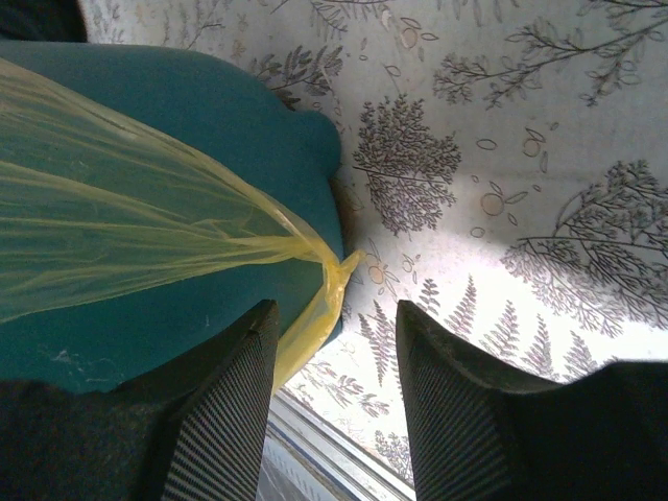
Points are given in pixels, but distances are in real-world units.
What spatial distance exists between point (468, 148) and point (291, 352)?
0.364 feet

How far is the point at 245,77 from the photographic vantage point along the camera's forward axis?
186mm

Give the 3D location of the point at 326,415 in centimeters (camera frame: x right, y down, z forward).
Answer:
(-0.7, 12.8, 32.5)

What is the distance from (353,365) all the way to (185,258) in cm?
17.2

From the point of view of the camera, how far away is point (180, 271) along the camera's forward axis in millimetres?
124

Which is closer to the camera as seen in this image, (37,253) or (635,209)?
(37,253)

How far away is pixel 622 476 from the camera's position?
36 mm

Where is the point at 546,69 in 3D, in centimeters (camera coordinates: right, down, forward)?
(6.6, -5.9, 12.6)

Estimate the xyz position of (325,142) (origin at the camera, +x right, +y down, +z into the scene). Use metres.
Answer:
(-0.005, -0.056, 0.198)

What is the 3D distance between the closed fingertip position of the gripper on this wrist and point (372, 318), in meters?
0.091

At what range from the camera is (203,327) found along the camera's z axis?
0.138m

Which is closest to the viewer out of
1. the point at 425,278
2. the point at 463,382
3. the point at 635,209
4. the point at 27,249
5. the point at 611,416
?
the point at 611,416

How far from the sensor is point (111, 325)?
11.4 cm

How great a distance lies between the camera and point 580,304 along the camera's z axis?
144 millimetres

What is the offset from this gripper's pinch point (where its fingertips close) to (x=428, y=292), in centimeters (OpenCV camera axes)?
(4.5, -0.1, 4.7)

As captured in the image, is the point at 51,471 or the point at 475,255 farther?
the point at 475,255

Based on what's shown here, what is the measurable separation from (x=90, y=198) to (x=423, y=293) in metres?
0.145

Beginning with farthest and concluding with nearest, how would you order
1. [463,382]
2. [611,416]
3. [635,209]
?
[635,209]
[463,382]
[611,416]

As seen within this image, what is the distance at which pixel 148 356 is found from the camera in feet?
0.405

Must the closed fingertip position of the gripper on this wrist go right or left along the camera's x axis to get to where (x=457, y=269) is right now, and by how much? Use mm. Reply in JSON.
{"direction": "right", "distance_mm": 54}

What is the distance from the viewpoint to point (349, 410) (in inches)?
11.57

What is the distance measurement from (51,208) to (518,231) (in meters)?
0.150

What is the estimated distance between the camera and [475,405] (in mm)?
62

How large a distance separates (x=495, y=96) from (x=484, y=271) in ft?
0.225

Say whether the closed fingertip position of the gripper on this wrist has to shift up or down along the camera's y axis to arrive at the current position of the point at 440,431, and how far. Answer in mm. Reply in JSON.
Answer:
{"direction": "down", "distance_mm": 18}

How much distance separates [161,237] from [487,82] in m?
0.120

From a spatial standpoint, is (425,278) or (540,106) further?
(425,278)
